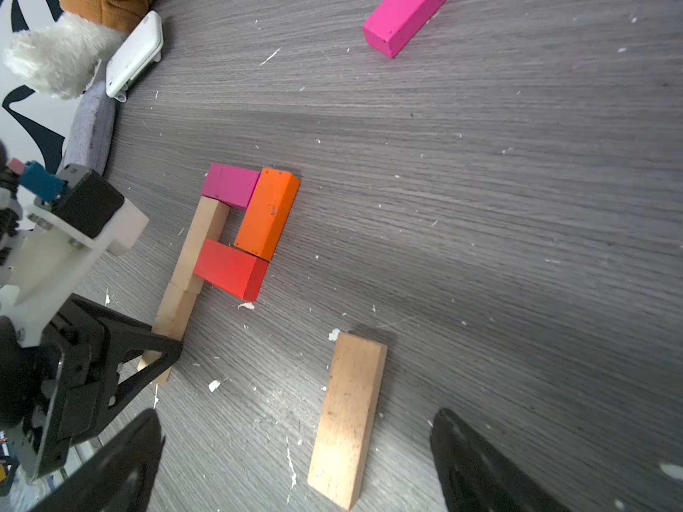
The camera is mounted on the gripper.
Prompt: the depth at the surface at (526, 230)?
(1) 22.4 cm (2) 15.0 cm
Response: 2

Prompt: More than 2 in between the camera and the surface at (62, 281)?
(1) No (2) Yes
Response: 2

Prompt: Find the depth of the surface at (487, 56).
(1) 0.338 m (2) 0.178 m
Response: 2

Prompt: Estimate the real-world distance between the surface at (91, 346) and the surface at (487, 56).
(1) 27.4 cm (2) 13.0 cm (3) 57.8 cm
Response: 1

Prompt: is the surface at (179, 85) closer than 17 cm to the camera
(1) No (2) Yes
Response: 1

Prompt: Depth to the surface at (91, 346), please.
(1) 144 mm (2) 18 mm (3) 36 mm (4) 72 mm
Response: 1

